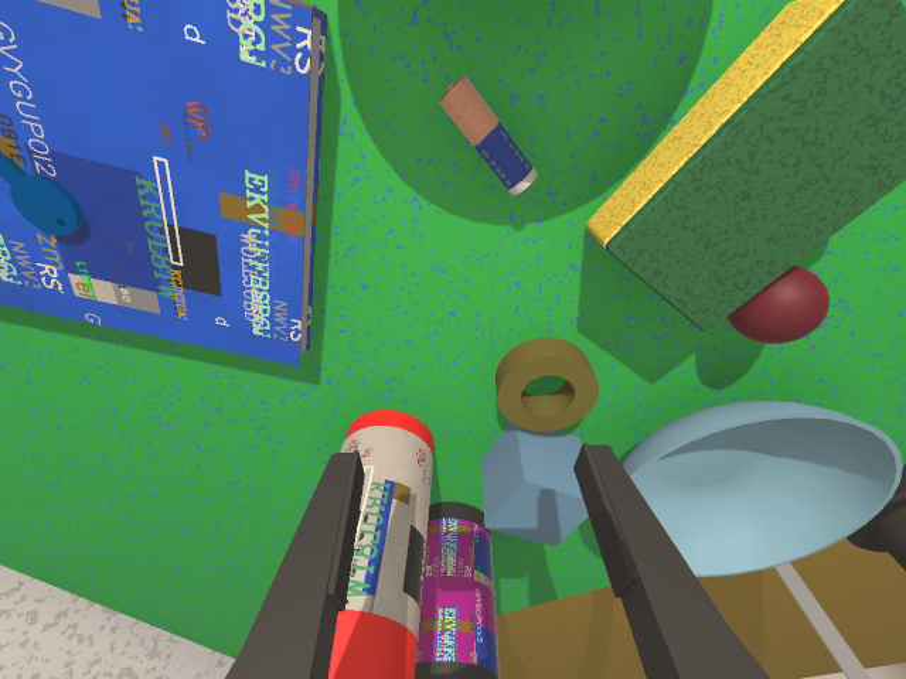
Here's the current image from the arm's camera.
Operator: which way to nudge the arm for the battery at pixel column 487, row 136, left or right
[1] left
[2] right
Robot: 2
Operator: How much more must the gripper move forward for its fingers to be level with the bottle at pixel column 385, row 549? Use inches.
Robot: 0.4 inches.
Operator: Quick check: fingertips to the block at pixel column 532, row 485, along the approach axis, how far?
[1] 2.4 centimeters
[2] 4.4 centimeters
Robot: 2
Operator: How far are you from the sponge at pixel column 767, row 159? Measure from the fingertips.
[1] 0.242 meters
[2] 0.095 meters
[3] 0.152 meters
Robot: 3
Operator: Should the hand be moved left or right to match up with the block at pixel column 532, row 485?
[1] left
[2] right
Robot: 2
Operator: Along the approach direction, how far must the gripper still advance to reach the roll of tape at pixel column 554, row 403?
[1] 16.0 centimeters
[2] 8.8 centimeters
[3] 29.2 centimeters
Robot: 2
